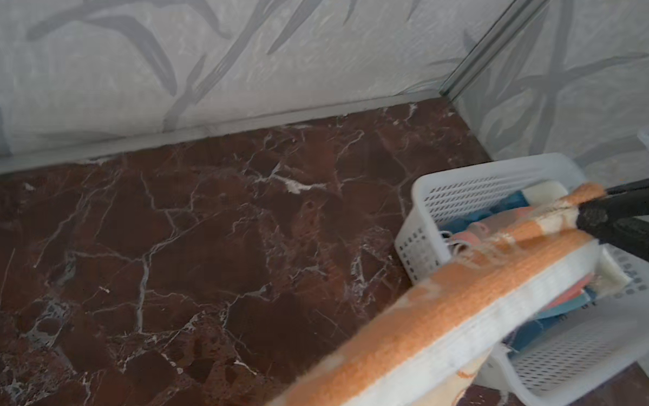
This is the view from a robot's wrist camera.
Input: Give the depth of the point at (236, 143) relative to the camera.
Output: 0.518 m
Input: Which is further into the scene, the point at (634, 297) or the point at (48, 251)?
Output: the point at (634, 297)
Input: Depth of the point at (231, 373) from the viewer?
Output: 0.362 m
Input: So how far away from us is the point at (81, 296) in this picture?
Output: 0.328 m
